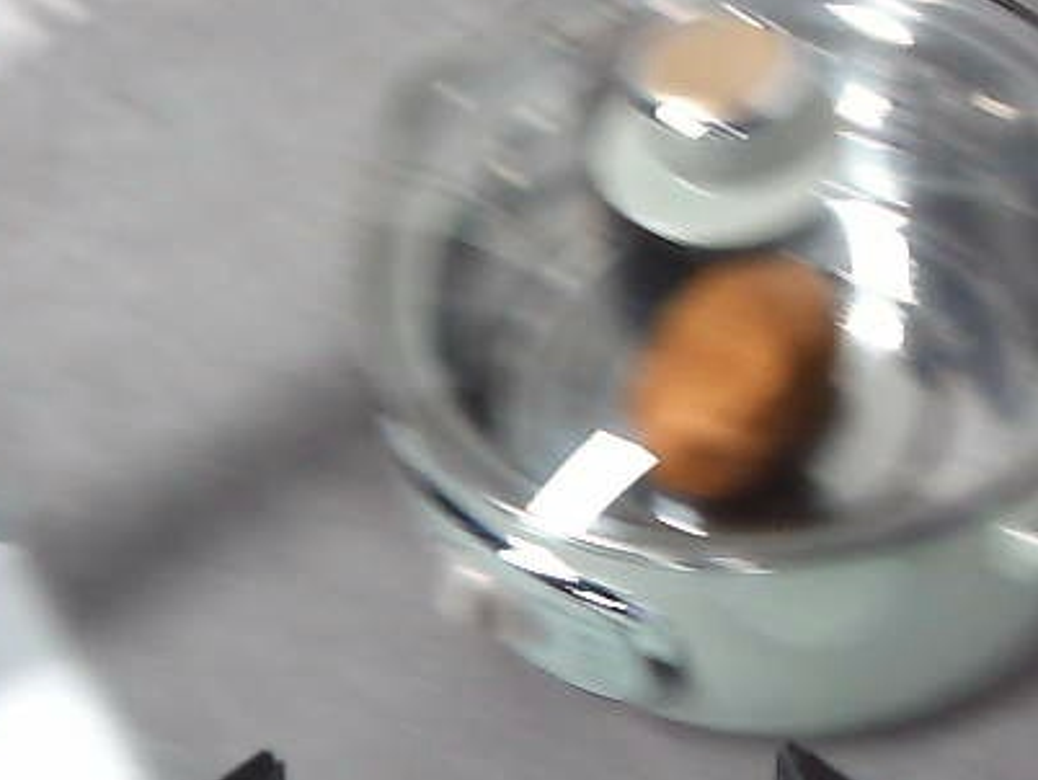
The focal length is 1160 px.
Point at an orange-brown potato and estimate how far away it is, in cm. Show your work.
Position in the image: (729, 393)
Edges: (633, 378), (830, 378)
Size in pixels = 830 - 633 = 197 px
Actual size: about 6.6 cm
Depth = focal length * actual size / size in pixels = 1160 * 6.6 / 197 = 38.9 cm
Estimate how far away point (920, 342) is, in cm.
44.0
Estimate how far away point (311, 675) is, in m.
0.468
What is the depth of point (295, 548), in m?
0.501
